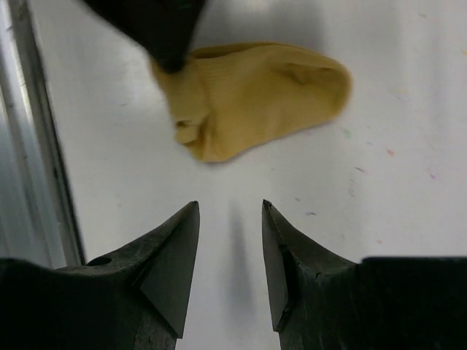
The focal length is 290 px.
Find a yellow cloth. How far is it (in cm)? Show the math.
Location: (238, 96)
Edges: (171, 116), (334, 60)
Size in pixels = √((334 − 171)² + (116 − 60)²) = 172 px
Physical size ≈ 11.6 cm
Distance from the camera = focal length × physical size / size in pixels = 290 × 11.6 / 172 = 19.6 cm
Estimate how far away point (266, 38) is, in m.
0.210
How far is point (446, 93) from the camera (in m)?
0.222
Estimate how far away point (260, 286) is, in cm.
23.3
